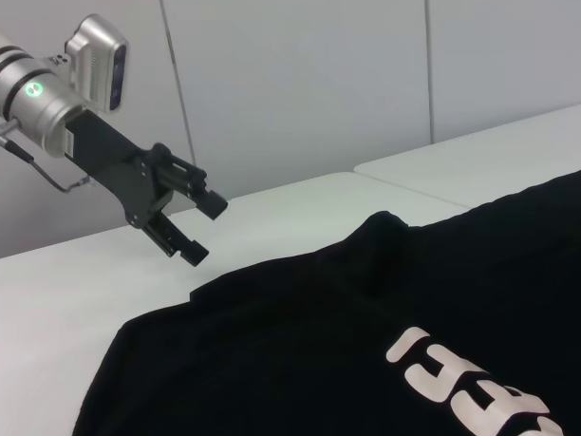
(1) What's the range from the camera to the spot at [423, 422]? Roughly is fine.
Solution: The depth is 13 inches.
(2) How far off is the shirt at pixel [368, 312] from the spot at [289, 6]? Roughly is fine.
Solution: 22 inches
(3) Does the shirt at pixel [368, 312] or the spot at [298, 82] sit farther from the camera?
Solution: That's the spot at [298, 82].
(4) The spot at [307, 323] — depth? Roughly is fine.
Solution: 17 inches or so.
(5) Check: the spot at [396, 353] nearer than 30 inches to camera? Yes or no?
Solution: Yes.
